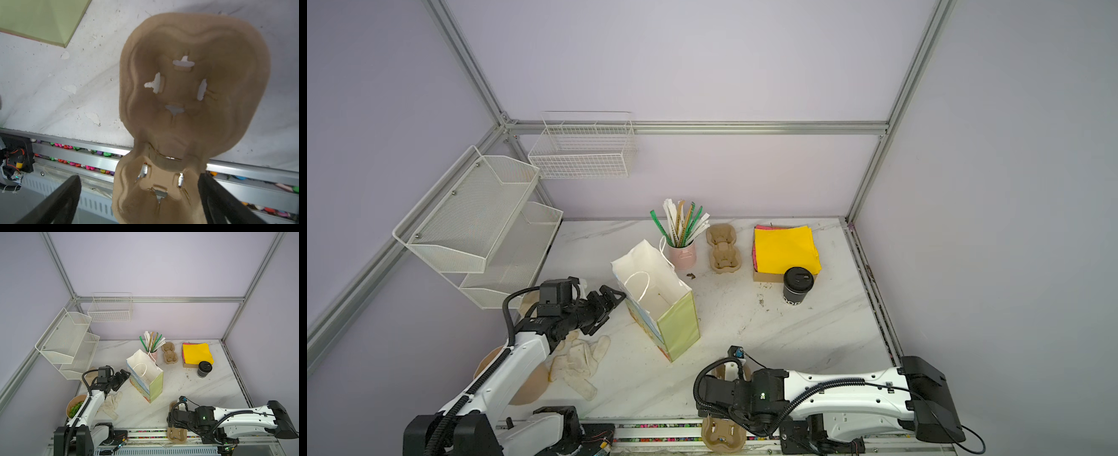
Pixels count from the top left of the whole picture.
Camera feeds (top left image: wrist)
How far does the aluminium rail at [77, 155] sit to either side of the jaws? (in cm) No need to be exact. Left 10 centimetres.
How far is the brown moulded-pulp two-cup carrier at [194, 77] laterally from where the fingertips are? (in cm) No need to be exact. Right 6 centimetres.
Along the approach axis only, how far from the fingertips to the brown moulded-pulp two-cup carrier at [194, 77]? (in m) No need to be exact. 0.06 metres.
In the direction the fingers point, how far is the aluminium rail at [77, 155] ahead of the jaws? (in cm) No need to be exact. 10 centimetres.
